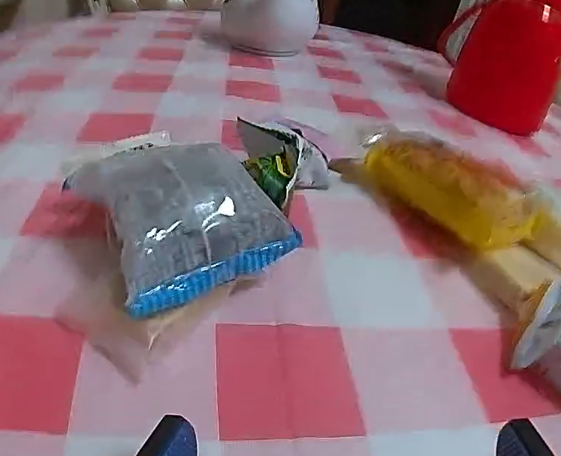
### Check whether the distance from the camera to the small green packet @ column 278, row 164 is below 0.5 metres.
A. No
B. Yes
B

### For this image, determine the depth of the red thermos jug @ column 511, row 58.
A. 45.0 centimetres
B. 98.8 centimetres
A

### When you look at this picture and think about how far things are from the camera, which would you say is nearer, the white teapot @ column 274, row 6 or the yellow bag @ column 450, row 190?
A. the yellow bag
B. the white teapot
A

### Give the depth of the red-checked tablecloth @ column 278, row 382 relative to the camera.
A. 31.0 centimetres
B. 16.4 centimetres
B

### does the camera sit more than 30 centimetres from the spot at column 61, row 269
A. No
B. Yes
A

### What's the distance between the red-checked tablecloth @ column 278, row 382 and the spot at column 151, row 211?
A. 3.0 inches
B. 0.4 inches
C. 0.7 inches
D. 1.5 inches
A

